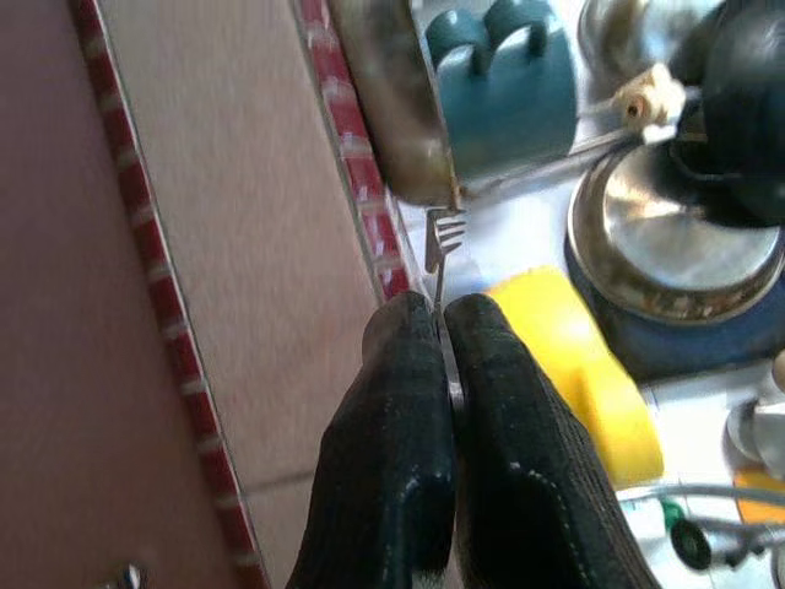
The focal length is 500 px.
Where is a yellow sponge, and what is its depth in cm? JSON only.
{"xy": [546, 313], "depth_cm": 22.1}
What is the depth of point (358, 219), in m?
0.16
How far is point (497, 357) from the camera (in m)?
0.07
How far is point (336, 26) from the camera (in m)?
0.17
